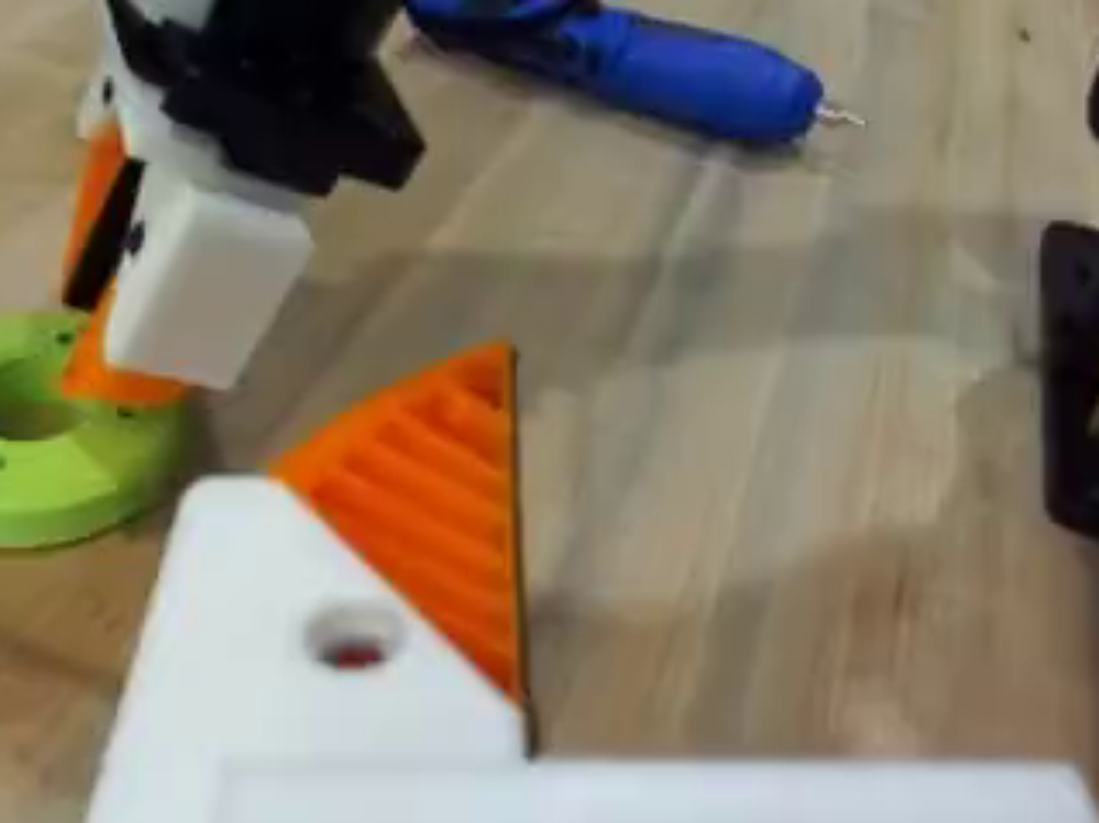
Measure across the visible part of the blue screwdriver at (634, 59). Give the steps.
True size: about 4.1 cm
Opposite edges: (623, 106), (644, 19)
Apparent size = sqrt((644 - 623)^2 + (106 - 19)^2) = 89 px
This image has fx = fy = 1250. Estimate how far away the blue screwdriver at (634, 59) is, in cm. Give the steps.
Depth = focal length * true size / apparent size = 1250 * 4.1 / 89 = 57.6 cm
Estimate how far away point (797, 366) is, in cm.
46.9
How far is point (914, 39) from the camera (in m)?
0.739
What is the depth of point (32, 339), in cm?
39.0
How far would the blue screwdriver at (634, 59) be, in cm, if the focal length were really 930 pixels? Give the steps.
Depth = focal length * true size / apparent size = 930 * 4.1 / 89 = 42.8 cm
